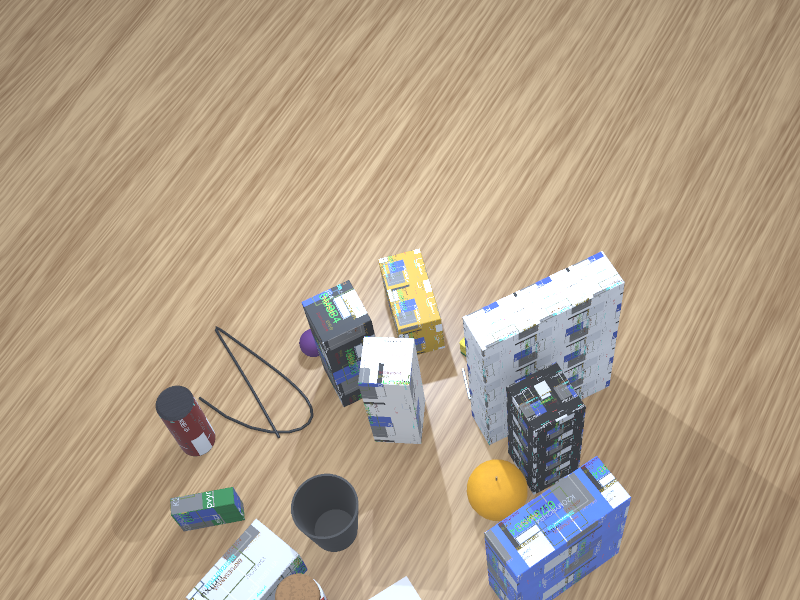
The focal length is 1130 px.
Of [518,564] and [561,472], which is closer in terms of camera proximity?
[518,564]

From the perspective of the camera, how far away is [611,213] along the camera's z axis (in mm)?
1780

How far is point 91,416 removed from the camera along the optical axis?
5.538 ft

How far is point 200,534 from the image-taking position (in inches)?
62.17

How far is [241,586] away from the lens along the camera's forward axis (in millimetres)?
1465

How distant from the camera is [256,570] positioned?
4.835ft

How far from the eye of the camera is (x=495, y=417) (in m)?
1.533

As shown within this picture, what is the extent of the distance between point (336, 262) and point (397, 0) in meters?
0.564

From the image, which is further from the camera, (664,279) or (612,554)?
(664,279)

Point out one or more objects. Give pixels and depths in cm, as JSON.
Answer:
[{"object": "box", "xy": [544, 337], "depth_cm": 140.2}]

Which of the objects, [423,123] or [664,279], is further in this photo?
[423,123]

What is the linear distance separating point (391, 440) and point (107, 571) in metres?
0.433

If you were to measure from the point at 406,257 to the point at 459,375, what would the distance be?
191 millimetres

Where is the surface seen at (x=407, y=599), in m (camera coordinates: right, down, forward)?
(0.010, 0.398, 1.503)

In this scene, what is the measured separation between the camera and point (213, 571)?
1478 millimetres

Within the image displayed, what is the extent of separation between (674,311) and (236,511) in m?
0.702

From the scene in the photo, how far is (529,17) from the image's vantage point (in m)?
2.003

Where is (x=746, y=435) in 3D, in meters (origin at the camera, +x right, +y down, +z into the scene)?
(0.483, 0.189, 1.575)
